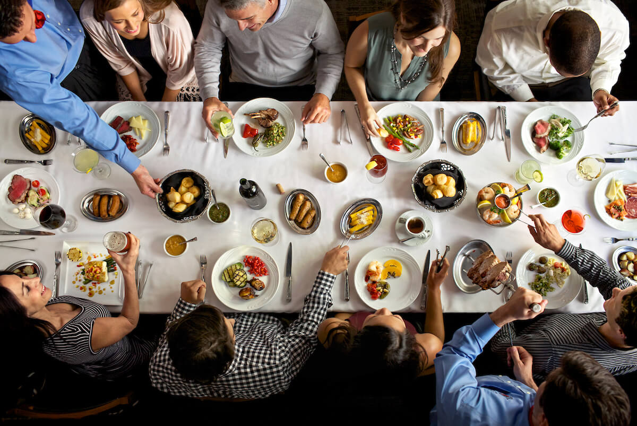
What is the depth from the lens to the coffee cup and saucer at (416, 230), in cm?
197.1
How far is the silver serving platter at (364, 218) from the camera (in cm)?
200.6
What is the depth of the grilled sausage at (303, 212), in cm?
201.2
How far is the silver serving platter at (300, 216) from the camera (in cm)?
201.6
